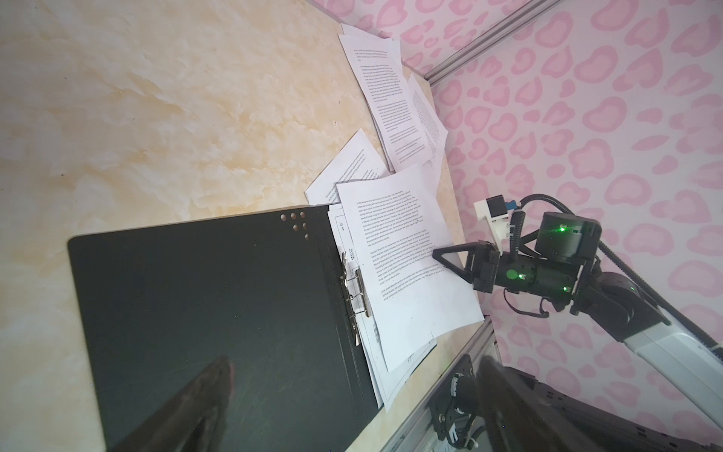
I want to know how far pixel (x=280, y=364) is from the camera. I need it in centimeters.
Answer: around 29.1 centimeters
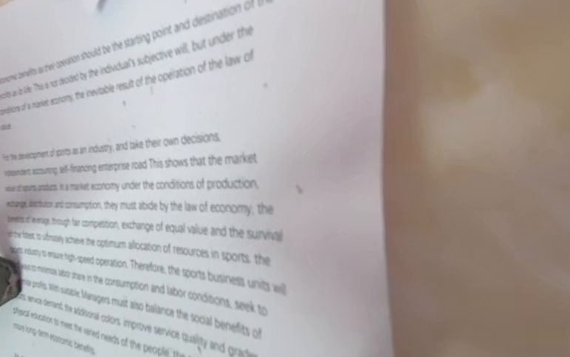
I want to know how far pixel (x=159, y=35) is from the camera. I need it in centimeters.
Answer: around 15.0 centimeters
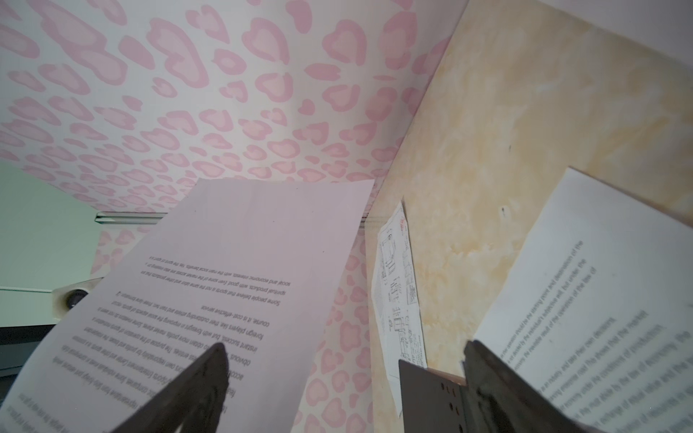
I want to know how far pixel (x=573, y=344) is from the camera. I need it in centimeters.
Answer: around 14.3 centimeters
